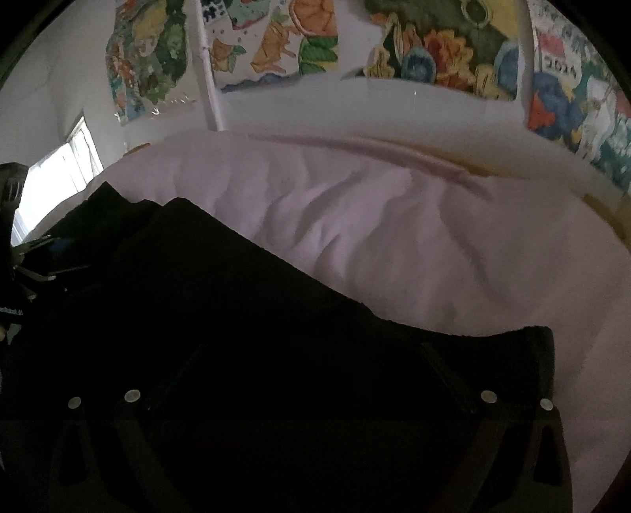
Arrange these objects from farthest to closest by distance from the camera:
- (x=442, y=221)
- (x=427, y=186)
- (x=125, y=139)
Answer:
(x=125, y=139) > (x=427, y=186) > (x=442, y=221)

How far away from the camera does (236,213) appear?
0.658 feet

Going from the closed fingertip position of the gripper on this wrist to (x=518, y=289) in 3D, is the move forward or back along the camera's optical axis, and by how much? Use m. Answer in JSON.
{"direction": "back", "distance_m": 0.024}

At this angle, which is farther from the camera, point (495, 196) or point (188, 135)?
point (188, 135)

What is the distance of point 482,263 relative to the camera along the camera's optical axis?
0.420 feet

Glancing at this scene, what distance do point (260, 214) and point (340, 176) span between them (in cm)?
8.2

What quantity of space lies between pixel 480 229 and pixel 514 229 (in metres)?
0.03

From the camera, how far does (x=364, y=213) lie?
18.1 cm

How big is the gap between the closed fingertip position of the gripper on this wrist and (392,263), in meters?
0.07

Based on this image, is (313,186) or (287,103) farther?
(287,103)

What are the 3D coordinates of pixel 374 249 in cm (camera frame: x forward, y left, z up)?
(15.7, -4.1, 1.5)

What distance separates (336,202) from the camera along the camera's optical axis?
0.632ft

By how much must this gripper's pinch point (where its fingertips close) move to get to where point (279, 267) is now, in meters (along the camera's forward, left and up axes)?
(0.018, 0.021, 0.039)

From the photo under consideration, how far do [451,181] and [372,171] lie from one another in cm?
9.0

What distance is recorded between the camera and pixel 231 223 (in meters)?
0.20

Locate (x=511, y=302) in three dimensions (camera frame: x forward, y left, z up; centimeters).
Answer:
(10.3, -11.5, -1.8)

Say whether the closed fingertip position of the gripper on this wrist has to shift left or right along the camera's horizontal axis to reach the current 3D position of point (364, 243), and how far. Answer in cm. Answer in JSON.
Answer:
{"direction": "right", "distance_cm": 3.5}

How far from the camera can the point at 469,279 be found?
0.12 metres

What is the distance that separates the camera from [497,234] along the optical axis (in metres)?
0.14

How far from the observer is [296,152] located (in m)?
0.24

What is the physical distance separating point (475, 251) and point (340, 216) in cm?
10.4

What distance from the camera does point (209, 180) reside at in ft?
0.71

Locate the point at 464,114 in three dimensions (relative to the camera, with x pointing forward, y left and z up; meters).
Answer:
(0.224, -0.206, 0.213)

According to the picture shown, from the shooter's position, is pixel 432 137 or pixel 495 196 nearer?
pixel 495 196

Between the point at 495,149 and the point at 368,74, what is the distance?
0.679 feet

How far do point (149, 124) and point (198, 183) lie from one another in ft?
1.77

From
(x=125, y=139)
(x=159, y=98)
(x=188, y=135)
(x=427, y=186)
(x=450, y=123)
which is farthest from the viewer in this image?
(x=125, y=139)
